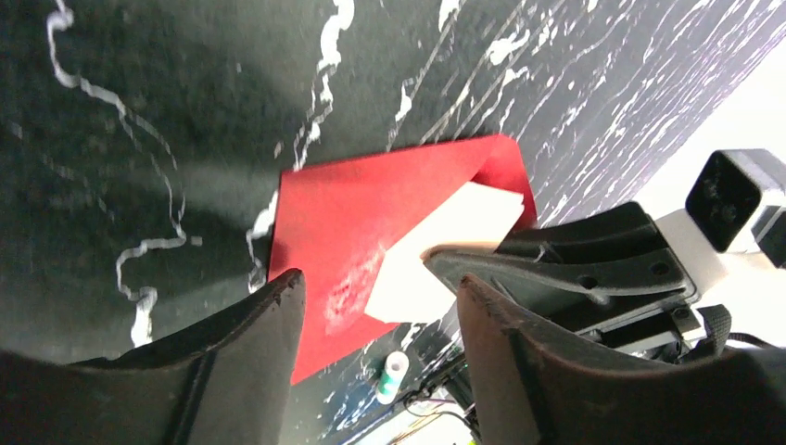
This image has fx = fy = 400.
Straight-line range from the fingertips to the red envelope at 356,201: 29 mm.
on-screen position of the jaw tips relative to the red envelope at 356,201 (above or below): Below.
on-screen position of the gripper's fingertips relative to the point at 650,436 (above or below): Above.
